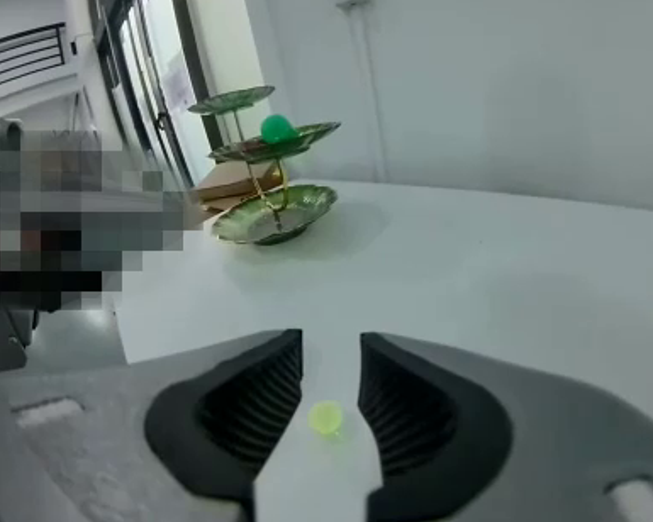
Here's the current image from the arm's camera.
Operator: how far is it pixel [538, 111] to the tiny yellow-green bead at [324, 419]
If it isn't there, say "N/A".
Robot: Roughly 62.3 centimetres.
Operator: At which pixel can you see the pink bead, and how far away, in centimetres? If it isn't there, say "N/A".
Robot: N/A
